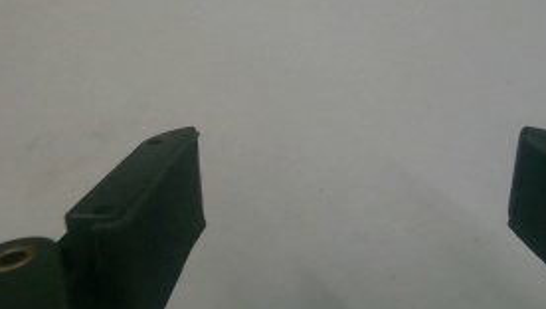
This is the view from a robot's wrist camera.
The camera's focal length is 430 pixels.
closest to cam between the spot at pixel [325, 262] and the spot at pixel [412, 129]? the spot at pixel [325, 262]
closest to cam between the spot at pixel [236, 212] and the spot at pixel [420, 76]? the spot at pixel [236, 212]
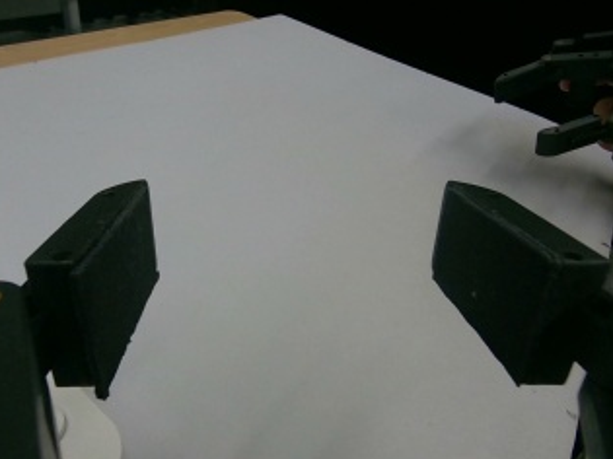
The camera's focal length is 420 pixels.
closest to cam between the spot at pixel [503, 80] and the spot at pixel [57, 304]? the spot at pixel [57, 304]
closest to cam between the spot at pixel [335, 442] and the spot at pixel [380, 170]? the spot at pixel [335, 442]
